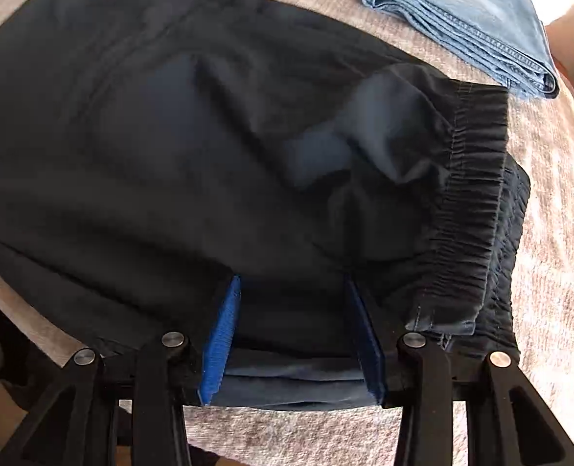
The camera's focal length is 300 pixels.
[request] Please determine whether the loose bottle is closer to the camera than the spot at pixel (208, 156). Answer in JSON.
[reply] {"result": null}
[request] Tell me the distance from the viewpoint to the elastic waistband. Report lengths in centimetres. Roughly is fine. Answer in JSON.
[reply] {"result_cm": 11}
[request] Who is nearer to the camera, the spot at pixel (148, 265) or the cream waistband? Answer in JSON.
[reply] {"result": null}
